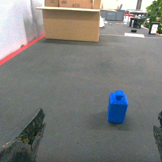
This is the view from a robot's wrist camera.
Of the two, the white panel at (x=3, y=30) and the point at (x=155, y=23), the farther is the point at (x=155, y=23).
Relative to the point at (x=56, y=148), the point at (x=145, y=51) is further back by 65.9 cm.
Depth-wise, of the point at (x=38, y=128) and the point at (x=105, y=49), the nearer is the point at (x=38, y=128).
